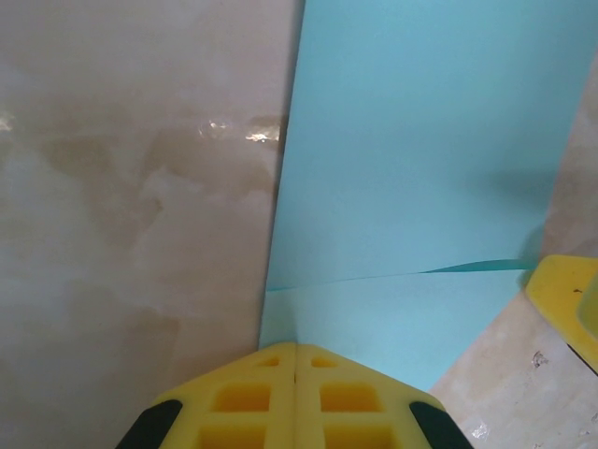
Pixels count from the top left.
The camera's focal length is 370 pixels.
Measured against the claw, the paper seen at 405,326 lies right.
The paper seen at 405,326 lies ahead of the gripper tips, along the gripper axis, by 0.6 in.
